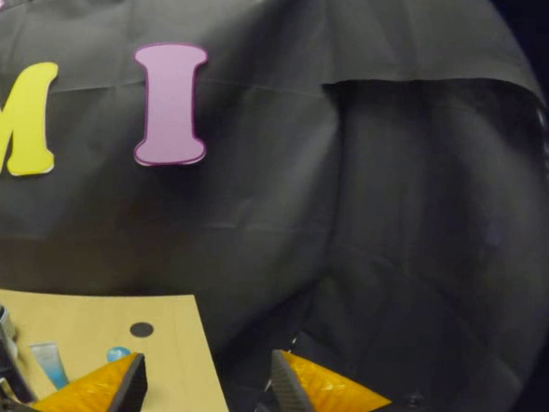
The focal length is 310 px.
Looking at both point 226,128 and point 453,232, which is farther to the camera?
point 226,128

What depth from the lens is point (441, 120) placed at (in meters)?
0.581

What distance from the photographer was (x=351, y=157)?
0.845 metres

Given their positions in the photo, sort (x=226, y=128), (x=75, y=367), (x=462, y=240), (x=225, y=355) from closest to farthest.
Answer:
(x=75, y=367) → (x=462, y=240) → (x=226, y=128) → (x=225, y=355)

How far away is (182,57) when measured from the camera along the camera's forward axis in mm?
615

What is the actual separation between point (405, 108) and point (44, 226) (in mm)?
935

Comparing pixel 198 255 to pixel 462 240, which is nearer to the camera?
pixel 462 240

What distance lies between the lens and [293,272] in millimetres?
891

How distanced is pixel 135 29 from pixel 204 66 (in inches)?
7.96

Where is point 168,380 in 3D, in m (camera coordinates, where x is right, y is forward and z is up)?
(-0.177, 0.445, -0.357)

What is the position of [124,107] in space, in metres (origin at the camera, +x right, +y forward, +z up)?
(-0.312, 0.591, 0.261)

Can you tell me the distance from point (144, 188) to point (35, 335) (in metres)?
0.459

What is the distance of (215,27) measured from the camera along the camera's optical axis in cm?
63.2

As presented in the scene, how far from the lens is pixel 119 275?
69.3 cm

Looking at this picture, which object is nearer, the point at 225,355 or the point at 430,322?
the point at 430,322

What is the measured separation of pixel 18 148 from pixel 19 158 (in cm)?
2.9

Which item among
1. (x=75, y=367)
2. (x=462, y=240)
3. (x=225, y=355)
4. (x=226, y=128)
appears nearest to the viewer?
(x=75, y=367)

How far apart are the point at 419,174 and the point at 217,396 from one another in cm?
67.4

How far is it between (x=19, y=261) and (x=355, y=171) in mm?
960

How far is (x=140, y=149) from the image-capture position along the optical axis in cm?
62.6

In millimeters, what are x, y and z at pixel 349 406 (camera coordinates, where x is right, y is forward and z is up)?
(32, 83, -76)

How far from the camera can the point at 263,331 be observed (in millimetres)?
924

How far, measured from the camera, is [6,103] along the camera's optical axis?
478 mm
